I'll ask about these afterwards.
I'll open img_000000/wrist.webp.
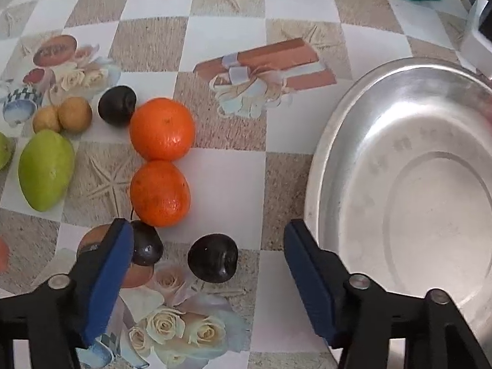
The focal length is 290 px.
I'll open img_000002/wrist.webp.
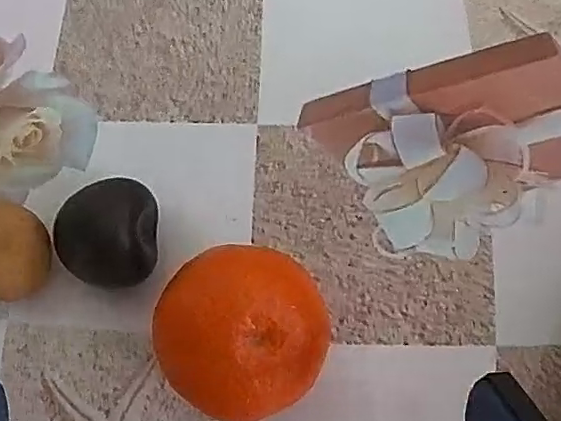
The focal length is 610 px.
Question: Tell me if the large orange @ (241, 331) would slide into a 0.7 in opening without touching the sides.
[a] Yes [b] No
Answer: b

